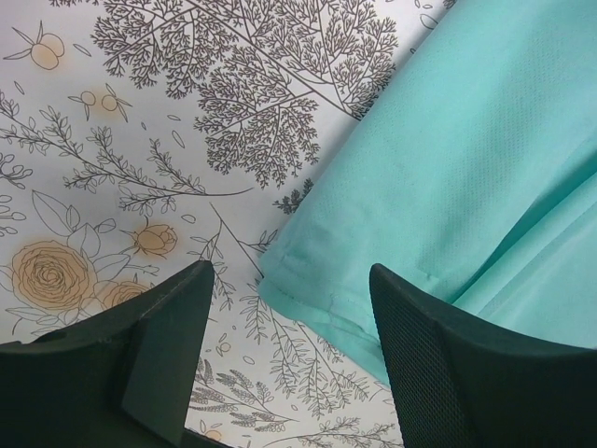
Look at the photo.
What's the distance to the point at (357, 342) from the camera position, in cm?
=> 21.5
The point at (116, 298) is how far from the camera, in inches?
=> 7.6
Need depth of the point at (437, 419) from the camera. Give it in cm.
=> 7.9
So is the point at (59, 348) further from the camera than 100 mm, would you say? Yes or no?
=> No
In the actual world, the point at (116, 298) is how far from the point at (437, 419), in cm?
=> 16.8
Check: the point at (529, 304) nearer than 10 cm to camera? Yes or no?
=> No
